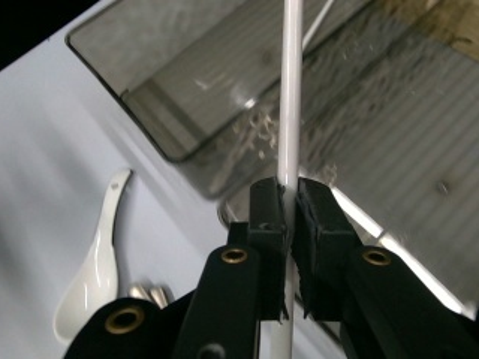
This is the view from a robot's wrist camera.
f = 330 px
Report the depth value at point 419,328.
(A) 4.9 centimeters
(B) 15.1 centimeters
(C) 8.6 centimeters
(A)
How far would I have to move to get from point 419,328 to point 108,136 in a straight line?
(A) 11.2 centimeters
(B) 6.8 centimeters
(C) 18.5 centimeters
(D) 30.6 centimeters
(D)
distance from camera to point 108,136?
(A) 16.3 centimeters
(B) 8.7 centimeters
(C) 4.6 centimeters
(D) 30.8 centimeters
(D)
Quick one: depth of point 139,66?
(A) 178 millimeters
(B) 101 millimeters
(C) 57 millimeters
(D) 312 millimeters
(D)
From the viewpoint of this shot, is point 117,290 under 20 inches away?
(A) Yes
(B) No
(A)
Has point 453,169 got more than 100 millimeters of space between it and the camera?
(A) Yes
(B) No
(A)
